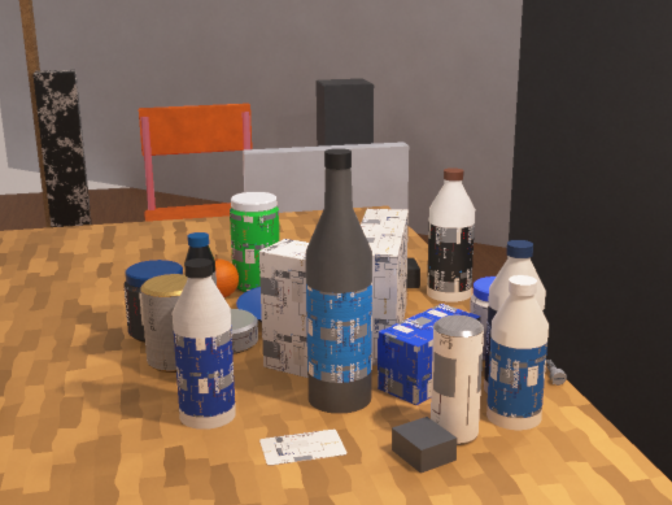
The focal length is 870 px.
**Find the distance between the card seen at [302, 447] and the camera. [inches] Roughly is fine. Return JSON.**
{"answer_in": 37}

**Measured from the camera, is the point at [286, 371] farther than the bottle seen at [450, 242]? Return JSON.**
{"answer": false}

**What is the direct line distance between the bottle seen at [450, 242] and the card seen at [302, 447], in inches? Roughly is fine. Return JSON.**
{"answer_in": 19}

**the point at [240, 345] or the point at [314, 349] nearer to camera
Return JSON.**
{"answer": "point at [314, 349]"}

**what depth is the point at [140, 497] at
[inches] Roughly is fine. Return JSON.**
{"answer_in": 34}

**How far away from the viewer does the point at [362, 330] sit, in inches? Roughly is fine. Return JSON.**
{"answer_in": 39}

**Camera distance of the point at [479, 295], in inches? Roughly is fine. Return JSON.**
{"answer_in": 44}

